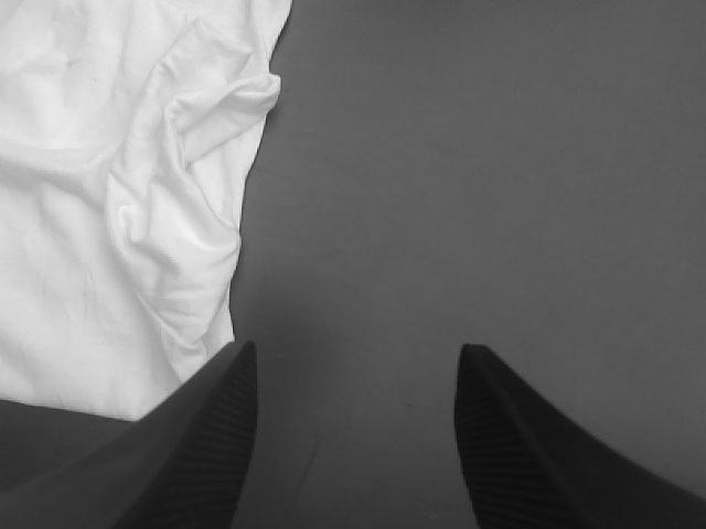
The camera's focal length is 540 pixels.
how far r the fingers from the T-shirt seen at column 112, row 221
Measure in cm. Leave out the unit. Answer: 22.8
